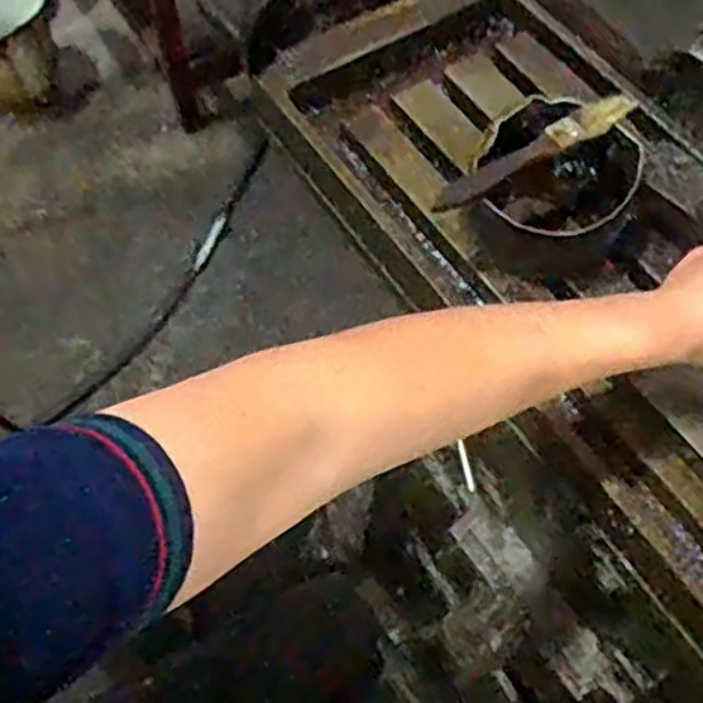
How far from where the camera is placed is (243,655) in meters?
0.61

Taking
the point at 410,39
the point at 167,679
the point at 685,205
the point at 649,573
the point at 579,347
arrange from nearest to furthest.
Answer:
the point at 579,347 < the point at 649,573 < the point at 685,205 < the point at 167,679 < the point at 410,39

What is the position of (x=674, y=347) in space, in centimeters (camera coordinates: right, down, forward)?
(16.2, -0.2, 40.7)

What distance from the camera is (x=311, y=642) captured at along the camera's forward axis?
24.47 inches

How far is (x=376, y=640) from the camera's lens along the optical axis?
625 millimetres

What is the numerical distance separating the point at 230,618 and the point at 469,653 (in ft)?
0.60

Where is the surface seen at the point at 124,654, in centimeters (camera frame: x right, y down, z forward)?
(-16.6, 22.1, 59.3)

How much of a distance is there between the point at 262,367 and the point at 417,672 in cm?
39.9

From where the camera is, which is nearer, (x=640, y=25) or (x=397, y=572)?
(x=397, y=572)

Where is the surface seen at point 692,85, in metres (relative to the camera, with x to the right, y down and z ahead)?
(0.267, -0.209, 0.635)

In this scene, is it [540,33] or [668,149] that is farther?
[540,33]

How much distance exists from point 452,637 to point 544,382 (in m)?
0.31

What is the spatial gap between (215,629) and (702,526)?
14.06 inches

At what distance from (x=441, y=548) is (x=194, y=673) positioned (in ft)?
0.68

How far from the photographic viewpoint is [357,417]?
0.33 meters

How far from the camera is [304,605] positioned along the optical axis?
628 mm

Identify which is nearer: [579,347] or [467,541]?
[579,347]

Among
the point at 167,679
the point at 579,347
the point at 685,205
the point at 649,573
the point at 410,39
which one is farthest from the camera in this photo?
the point at 410,39

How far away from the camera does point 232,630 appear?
614mm

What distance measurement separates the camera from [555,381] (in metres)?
0.39

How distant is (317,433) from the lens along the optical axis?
0.32 meters

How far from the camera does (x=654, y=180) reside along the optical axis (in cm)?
52.5

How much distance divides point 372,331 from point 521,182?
9.76 inches
